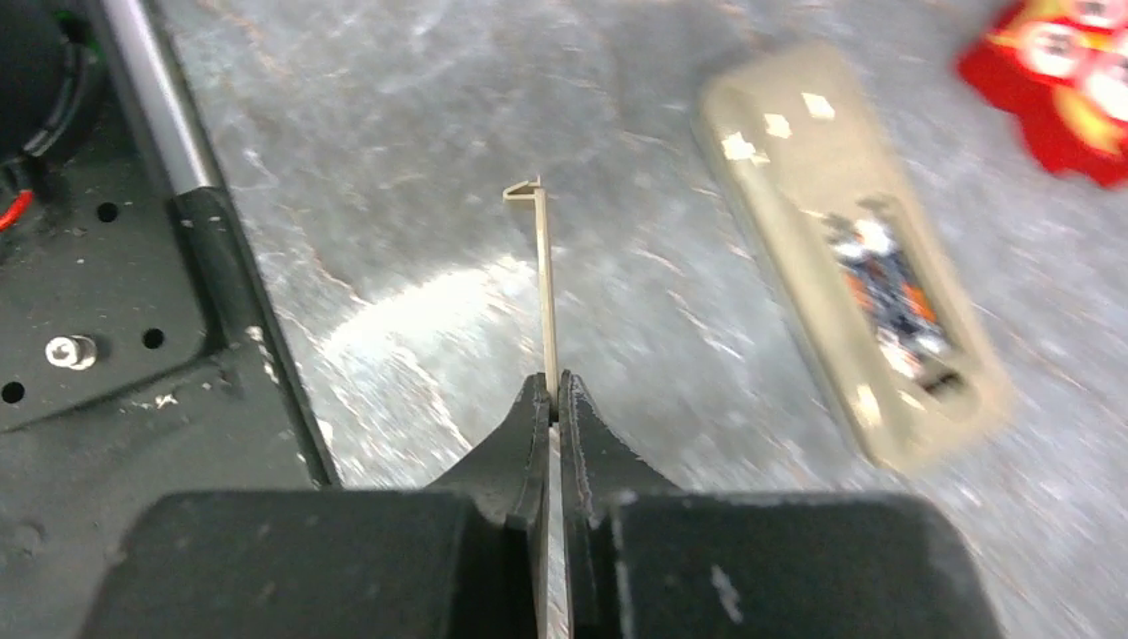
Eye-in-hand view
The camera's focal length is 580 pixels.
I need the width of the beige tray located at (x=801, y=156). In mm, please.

roughly 49 millimetres

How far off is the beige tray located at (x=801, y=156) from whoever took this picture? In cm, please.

17 centimetres, roughly.

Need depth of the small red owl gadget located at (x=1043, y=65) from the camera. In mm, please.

The depth is 179 millimetres.

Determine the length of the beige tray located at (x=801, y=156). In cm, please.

It comes to about 13 centimetres.

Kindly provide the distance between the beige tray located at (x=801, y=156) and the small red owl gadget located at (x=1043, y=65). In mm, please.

Approximately 88 millimetres.

